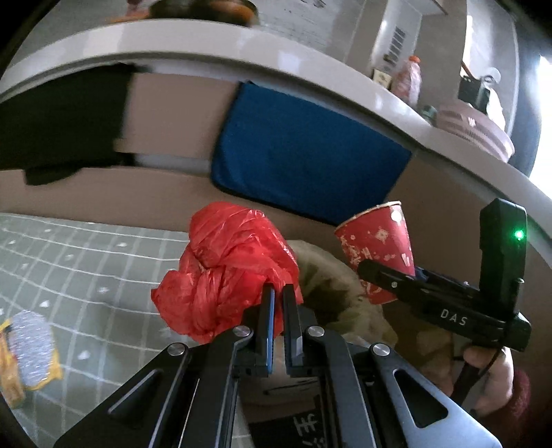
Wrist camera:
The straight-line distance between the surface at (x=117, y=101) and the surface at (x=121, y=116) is 2.7 cm.
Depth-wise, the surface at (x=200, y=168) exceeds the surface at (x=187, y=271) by 18.7 cm.
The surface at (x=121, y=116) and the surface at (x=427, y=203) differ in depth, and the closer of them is the surface at (x=121, y=116).
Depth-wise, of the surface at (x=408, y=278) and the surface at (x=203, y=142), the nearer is the surface at (x=408, y=278).
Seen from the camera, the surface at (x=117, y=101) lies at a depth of 19.2 cm.
